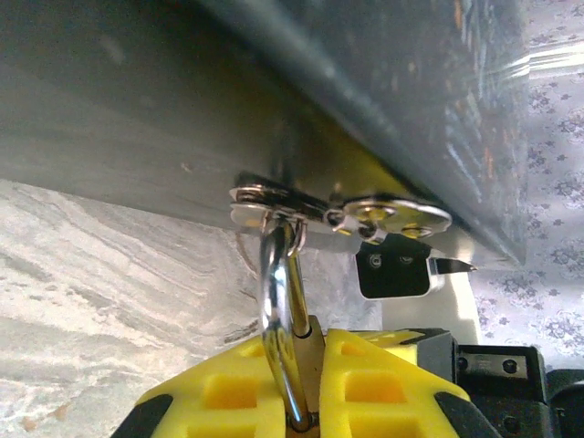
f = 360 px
hasp in frame ... Yes.
farther of the spot at pixel 276,251 and the spot at pixel 426,359 ... The spot at pixel 426,359.
spatial distance the spot at pixel 349,264 to the spot at pixel 265,205 ... 19.8 cm.
